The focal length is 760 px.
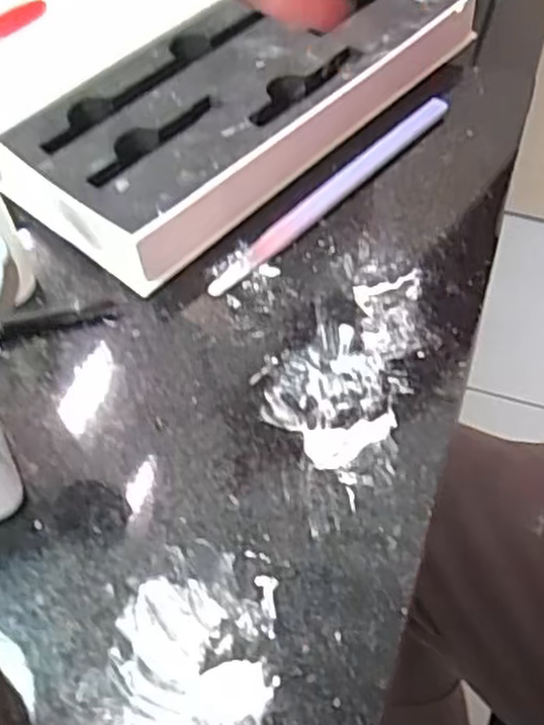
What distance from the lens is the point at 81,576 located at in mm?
223

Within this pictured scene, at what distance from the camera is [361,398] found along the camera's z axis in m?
0.253

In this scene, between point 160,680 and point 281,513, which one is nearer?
point 160,680

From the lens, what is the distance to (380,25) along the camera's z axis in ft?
1.105

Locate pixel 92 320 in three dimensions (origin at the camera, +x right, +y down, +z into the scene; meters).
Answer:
(-0.064, -0.015, 0.278)

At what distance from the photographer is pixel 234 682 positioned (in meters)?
0.204

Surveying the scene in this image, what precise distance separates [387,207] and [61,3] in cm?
20.6

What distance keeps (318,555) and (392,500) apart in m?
0.029

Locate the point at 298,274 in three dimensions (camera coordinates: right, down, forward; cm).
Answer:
(1.0, -3.3, 28.6)

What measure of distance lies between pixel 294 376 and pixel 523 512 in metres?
0.298

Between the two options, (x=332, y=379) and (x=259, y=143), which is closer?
(x=332, y=379)

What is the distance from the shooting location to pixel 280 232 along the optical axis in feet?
0.968

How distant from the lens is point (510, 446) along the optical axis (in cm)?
54.1

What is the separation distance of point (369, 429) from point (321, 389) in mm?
22

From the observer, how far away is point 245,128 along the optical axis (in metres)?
0.298

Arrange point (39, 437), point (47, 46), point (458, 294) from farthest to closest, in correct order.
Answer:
point (47, 46)
point (458, 294)
point (39, 437)

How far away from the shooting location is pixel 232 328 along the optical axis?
0.272m

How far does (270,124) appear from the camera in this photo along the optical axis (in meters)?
0.297

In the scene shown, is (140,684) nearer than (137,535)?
Yes

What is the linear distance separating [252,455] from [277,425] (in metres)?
0.014

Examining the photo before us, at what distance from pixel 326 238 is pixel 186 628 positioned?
0.502 feet

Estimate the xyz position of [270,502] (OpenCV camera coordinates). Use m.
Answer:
(0.000, 0.043, 0.233)

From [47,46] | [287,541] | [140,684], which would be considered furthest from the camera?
[47,46]
